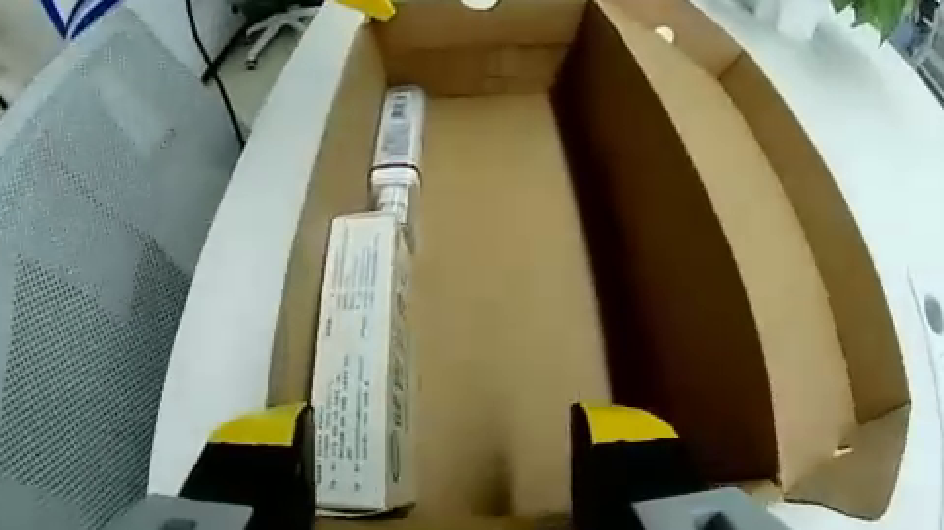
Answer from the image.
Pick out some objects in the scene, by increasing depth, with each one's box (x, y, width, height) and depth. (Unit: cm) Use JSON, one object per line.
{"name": "white rectangular carton", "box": [311, 213, 103, 301], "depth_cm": 13.1}
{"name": "white bottle", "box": [369, 86, 57, 166], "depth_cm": 23.1}

